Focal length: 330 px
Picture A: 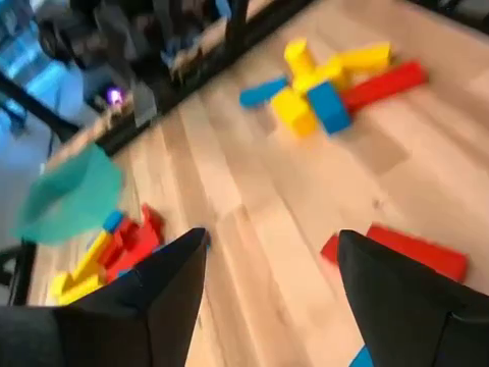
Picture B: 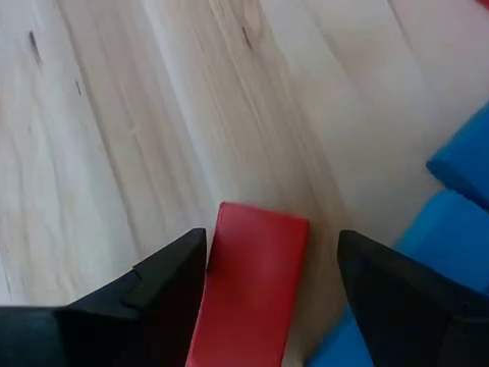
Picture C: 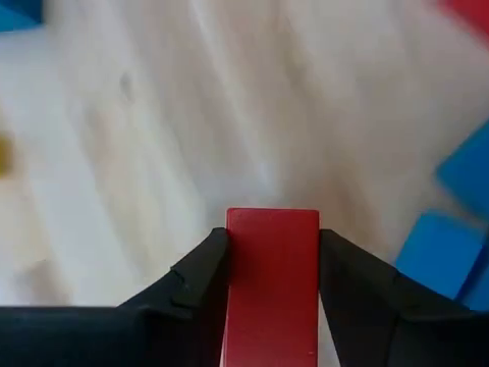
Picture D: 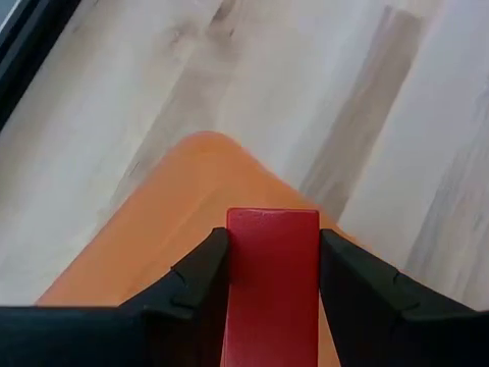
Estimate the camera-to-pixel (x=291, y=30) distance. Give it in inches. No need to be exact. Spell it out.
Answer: nine inches
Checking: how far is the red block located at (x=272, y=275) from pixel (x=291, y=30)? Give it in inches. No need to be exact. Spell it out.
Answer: seven inches
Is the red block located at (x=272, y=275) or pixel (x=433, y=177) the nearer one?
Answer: the red block located at (x=272, y=275)
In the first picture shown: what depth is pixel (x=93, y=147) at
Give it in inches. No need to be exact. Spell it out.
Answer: twenty-two inches
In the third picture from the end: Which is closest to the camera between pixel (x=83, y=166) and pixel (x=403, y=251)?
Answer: pixel (x=403, y=251)
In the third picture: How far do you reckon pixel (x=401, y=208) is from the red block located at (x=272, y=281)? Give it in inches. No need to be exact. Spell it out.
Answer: four inches
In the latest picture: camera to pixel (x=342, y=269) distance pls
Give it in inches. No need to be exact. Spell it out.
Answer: three inches
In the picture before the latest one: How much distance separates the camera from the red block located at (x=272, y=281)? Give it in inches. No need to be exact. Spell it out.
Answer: four inches
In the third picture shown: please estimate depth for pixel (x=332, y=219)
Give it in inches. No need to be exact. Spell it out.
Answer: six inches
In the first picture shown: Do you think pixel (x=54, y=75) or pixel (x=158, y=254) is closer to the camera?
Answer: pixel (x=158, y=254)
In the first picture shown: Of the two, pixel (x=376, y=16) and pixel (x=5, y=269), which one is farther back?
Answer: pixel (x=5, y=269)
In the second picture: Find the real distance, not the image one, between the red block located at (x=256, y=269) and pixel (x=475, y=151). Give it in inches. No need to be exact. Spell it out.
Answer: three inches
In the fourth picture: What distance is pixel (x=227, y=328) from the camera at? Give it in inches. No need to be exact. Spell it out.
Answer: four inches
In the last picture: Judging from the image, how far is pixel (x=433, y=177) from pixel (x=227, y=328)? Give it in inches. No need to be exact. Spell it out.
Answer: six inches
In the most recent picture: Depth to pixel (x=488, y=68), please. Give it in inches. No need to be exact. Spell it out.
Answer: eight inches
